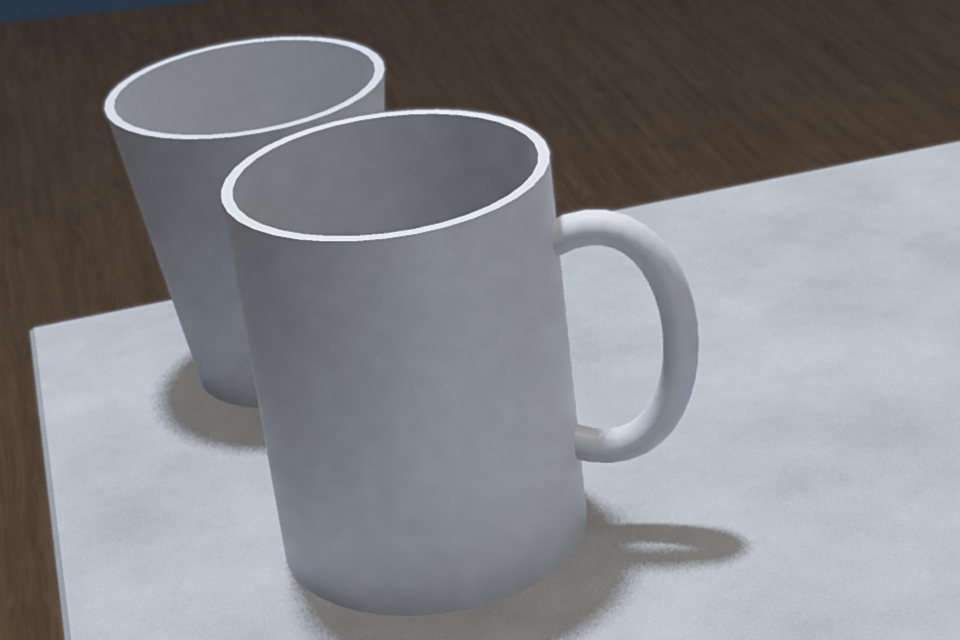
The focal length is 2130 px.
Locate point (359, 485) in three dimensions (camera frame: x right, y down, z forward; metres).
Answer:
(-0.033, 0.045, 0.575)

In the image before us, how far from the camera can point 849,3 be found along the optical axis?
336.4 cm

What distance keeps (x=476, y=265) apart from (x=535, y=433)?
58 mm

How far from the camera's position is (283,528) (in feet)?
2.009

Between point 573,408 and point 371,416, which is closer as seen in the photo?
point 371,416

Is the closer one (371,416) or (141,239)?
(371,416)

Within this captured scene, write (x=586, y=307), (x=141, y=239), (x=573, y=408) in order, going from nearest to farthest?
(x=573, y=408) → (x=586, y=307) → (x=141, y=239)

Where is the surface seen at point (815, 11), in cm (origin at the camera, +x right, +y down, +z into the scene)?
(52.7, -48.5, 334.8)

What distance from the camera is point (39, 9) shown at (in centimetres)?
376.1

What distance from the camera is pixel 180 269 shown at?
0.691 meters

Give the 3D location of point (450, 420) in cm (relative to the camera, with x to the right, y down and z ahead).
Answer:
(-0.8, 2.7, 56.5)

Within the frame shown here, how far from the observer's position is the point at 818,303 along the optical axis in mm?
734

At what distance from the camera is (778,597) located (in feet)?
1.902

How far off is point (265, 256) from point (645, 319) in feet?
0.705

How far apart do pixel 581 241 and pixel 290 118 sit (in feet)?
0.634

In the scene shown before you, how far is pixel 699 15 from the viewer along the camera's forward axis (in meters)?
3.393

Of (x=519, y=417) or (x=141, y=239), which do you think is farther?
(x=141, y=239)

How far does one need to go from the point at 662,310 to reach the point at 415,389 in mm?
74

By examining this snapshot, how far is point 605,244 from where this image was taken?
1.893 ft

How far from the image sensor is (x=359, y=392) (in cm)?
56.1

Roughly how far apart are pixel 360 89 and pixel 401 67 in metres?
2.634

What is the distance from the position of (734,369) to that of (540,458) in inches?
5.20

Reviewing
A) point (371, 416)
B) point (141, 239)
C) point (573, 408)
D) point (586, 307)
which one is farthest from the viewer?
point (141, 239)
